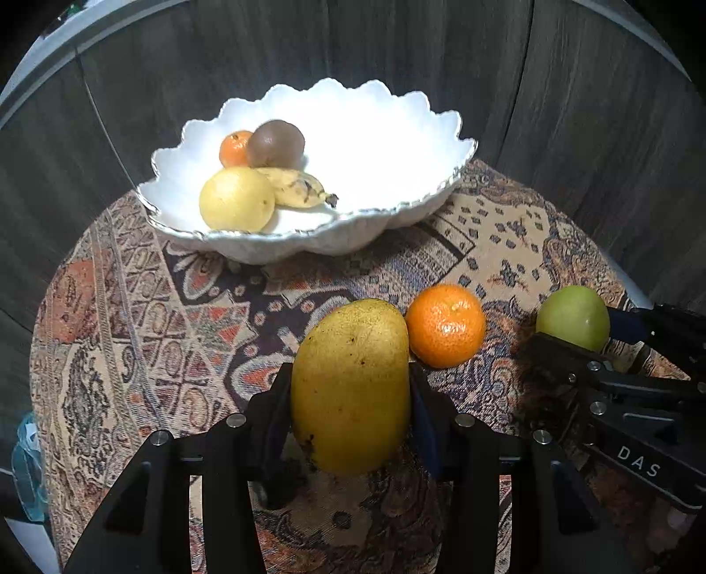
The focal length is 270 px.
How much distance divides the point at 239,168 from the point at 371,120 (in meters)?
0.173

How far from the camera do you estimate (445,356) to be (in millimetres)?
130

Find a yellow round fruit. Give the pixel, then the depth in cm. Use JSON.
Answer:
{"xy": [236, 199], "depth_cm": 15.9}

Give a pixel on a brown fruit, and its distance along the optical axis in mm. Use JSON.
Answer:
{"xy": [276, 144], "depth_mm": 201}

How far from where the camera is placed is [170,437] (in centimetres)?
6.2

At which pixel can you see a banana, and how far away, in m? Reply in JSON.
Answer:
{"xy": [296, 188], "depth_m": 0.191}

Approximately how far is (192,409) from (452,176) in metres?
0.205

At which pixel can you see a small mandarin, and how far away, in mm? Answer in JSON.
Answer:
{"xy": [234, 148], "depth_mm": 224}

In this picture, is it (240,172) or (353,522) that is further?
(240,172)

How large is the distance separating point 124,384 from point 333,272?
0.181m

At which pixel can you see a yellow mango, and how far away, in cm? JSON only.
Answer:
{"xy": [351, 384], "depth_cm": 8.8}

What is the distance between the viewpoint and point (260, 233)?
121mm

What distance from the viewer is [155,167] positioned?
17.7 centimetres

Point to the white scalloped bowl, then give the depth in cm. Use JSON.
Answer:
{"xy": [397, 212], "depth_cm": 13.5}

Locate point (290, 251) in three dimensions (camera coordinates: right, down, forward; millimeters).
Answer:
(-33, -26, 145)

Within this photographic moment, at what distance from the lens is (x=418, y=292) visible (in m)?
0.176

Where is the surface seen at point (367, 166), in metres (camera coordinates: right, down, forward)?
(0.017, -0.130, 0.243)

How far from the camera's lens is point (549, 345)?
4.33 inches

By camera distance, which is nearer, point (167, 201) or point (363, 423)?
point (363, 423)

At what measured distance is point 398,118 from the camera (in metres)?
0.238

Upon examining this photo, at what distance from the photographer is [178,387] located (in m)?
0.144

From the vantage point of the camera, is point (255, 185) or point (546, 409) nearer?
point (546, 409)

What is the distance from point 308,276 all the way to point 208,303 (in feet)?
0.247
